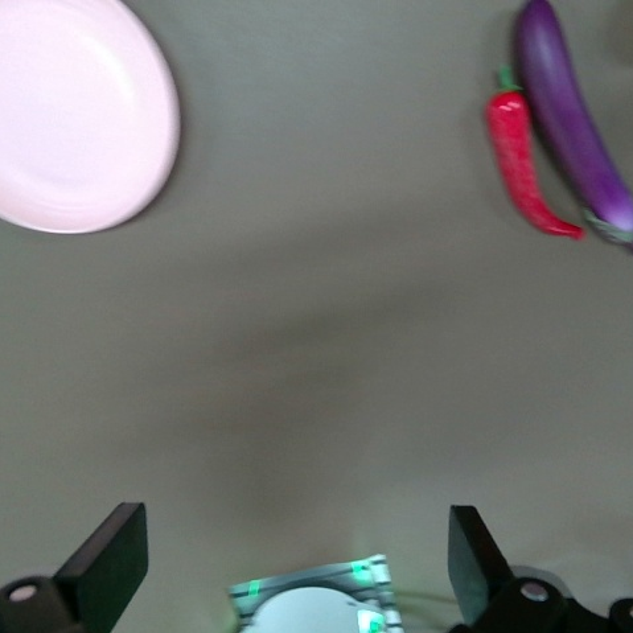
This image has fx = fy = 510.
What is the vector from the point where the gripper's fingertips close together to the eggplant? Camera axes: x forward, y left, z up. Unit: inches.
(9.4, -7.1, 10.3)

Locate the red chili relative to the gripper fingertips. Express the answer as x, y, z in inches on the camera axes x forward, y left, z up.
(10.1, -6.1, 9.3)

